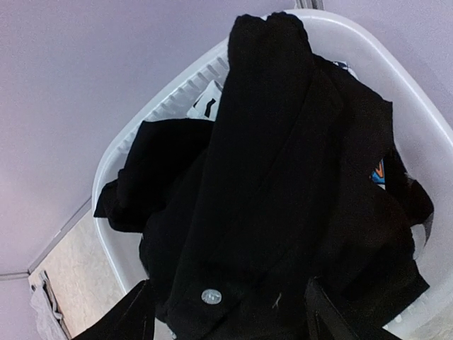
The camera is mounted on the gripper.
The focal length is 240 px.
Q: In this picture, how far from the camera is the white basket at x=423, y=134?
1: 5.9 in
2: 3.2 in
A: 1
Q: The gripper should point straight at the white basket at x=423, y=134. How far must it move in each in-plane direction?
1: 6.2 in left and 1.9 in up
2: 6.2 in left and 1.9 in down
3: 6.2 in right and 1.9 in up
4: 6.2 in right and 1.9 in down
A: 3
